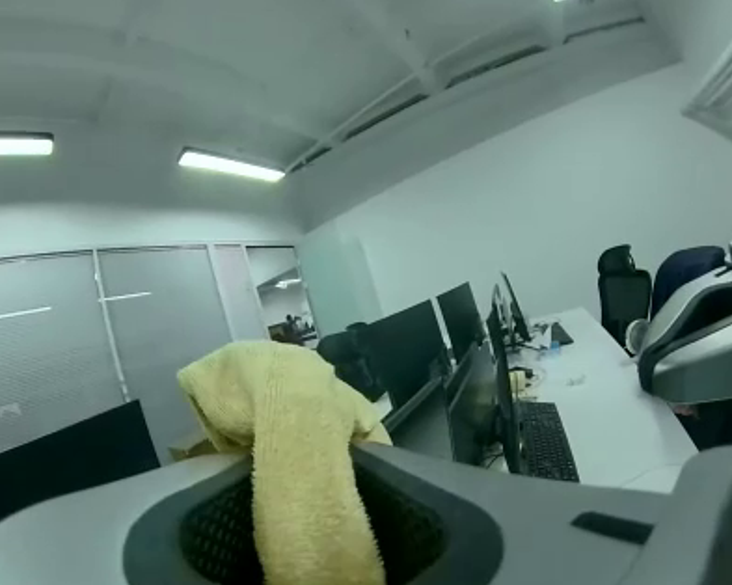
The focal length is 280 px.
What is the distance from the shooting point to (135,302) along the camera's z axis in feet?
6.221

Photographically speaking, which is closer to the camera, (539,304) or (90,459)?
(90,459)

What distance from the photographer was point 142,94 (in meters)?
1.728

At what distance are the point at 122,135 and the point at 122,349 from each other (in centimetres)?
223.4

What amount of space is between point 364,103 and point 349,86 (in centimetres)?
40.4

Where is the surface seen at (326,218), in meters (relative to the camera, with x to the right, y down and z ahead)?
(-0.538, -1.067, 3.976)

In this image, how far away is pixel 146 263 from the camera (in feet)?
6.771

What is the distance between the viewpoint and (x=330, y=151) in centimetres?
386.9

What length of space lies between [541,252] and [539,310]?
59.5cm

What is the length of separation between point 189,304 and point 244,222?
4.433ft

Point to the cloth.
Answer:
(300, 470)

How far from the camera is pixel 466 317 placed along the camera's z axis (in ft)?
5.570

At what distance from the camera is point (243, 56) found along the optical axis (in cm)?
193.1

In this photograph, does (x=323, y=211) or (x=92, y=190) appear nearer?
(x=92, y=190)

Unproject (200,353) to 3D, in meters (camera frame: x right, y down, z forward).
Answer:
(-1.560, 0.581, 2.323)

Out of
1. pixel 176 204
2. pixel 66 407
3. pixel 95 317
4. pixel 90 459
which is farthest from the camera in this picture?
pixel 176 204

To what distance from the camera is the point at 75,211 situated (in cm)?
155.9

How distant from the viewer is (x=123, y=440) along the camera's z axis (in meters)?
0.351
